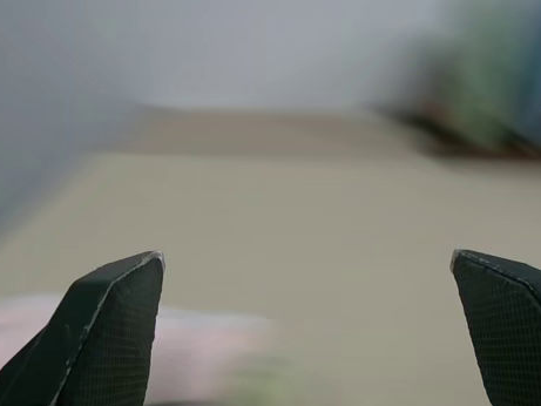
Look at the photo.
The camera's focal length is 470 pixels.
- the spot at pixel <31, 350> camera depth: 6.3 centimetres
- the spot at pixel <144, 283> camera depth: 9.2 centimetres
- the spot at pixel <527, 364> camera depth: 7.3 centimetres
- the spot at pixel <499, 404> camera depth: 8.3 centimetres
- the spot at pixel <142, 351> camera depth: 8.8 centimetres
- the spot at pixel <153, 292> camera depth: 9.7 centimetres
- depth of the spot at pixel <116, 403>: 7.2 centimetres
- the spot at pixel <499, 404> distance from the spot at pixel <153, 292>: 7.1 centimetres
